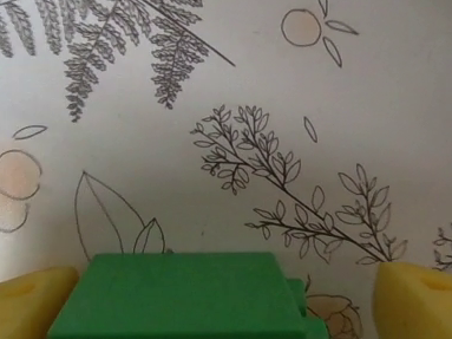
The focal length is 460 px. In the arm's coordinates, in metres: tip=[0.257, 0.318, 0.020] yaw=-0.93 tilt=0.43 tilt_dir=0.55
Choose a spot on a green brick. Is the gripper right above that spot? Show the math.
Green brick: at (179, 330)
Where the gripper would land: (228, 286)
Gap right in the picture ~ -0.008 m
Gap up in the picture ~ 0.004 m
Picture right, in the arm's axes = (cos(yaw), sin(yaw)) = (cos(-0.93), sin(-0.93)) = (0.598, -0.802)
Picture up, in the arm's axes = (-sin(yaw), cos(yaw)) = (0.802, 0.598)
Move = gap right * picture right + gap up * picture up = -0.008 * (0.598, -0.802) + 0.004 * (0.802, 0.598) = (-0.002, 0.009) m
Target = tip + move = (0.257, 0.318) + (-0.002, 0.009) = (0.255, 0.327) m
Length of the move = sqrt((-0.002)**2 + 0.009**2) = 0.009 m
Lined up (within 0.02 m)? 0.009 < 0.02, so yes
